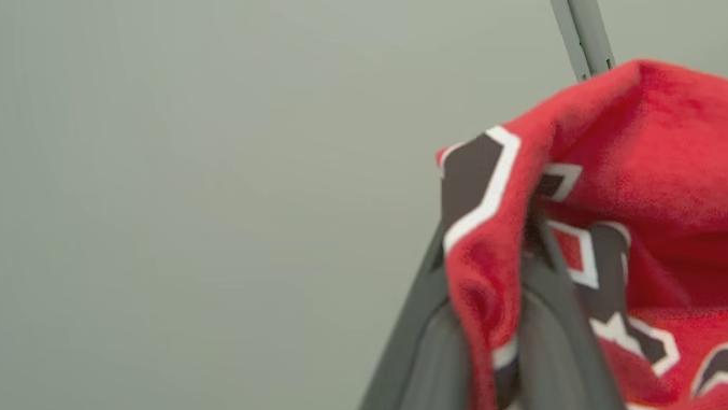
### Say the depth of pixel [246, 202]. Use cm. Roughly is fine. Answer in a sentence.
Relative to the camera, pixel [246, 202] sits at a depth of 52cm.

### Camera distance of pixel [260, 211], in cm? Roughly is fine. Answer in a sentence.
From the viewpoint of this photo, pixel [260, 211] is 53cm away.

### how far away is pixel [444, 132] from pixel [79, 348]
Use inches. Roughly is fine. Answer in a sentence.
The vector from pixel [79, 348] to pixel [444, 132] has a length of 16in.

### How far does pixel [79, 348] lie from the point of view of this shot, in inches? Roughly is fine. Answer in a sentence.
Measured from the camera, pixel [79, 348] is 19in away.

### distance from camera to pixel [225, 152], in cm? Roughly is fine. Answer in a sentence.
Measured from the camera, pixel [225, 152] is 50cm away.

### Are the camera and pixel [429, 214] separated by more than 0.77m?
no

